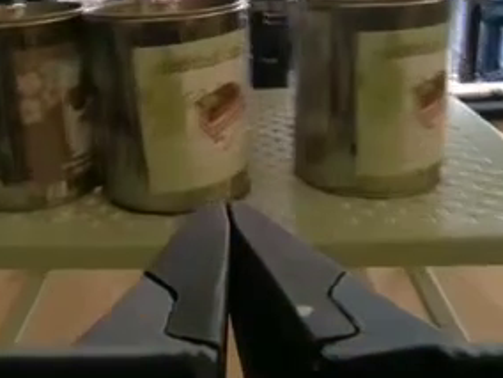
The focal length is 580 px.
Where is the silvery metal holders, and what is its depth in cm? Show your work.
Position in the image: (169, 96)
Edges: (103, 103), (247, 96)
Apparent span = √((247 − 103)² + (103 − 96)²) = 144 px
Physical span ≈ 6.7 cm
Depth = focal length × physical span ÷ apparent span = 580 × 6.7 ÷ 144 = 27.0 cm
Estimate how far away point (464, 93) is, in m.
0.85
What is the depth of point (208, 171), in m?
0.27
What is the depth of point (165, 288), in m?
0.07
